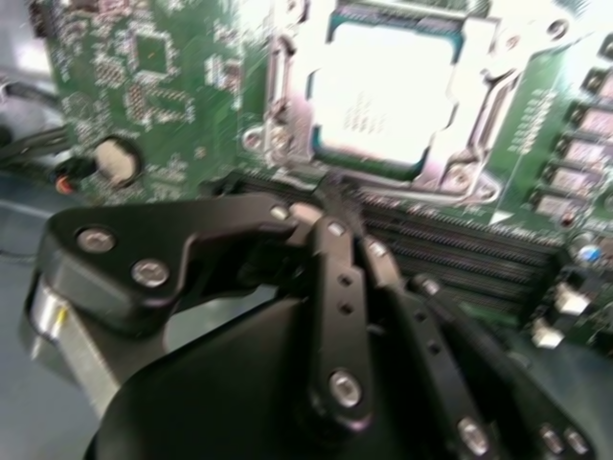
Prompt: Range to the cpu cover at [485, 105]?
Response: about 12.4 centimetres

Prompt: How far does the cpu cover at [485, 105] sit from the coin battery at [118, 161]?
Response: about 15.4 centimetres

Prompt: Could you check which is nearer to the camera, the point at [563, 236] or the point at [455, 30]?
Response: the point at [455, 30]

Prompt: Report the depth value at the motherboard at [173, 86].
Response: about 15.5 centimetres

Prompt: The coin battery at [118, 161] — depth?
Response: about 17.5 centimetres

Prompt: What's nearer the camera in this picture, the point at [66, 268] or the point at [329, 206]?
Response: the point at [66, 268]

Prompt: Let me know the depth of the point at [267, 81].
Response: about 13.9 centimetres

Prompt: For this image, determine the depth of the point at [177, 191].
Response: about 18.3 centimetres

